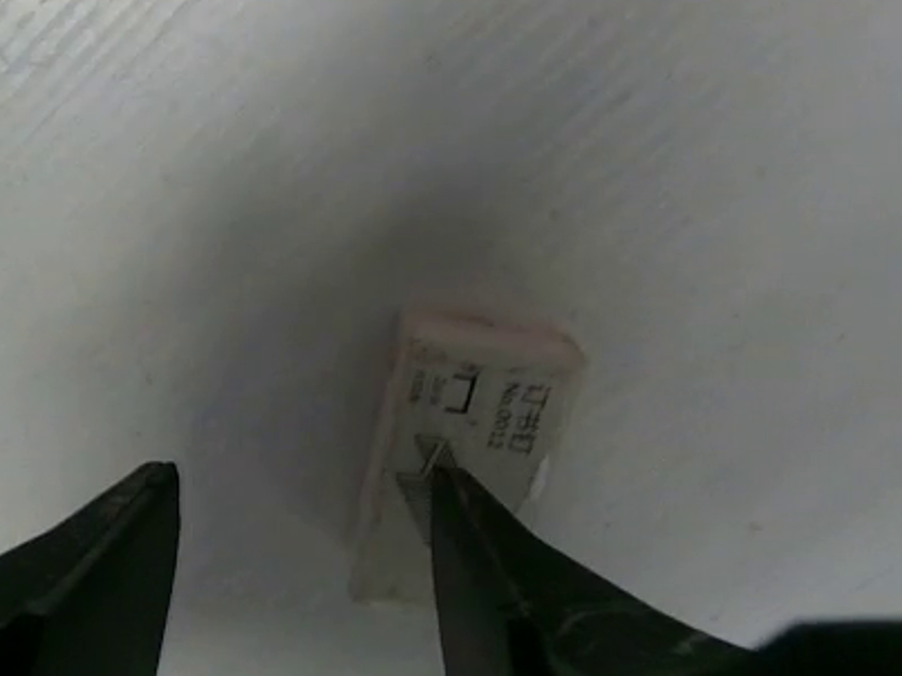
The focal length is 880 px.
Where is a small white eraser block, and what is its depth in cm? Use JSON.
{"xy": [482, 390], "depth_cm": 14.3}
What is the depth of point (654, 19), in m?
0.134
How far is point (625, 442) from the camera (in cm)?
16.6
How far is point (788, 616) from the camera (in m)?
0.186
